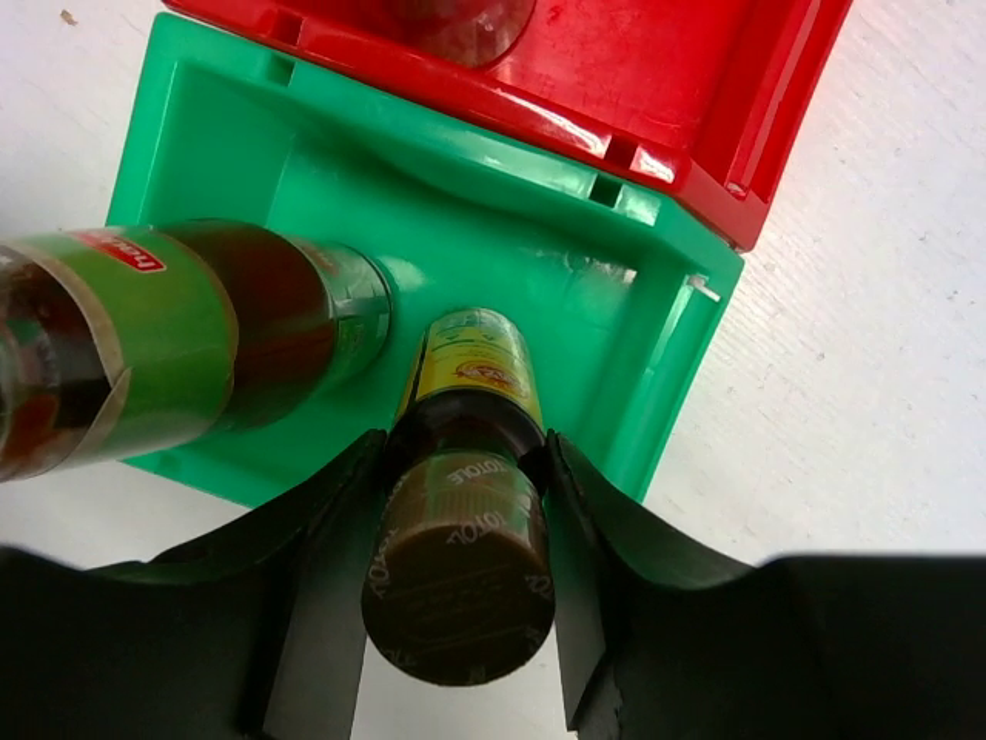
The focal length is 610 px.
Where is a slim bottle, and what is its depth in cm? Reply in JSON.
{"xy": [456, 592], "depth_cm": 8.9}
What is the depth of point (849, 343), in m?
0.233
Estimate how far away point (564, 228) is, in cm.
21.4
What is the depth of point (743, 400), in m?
0.239
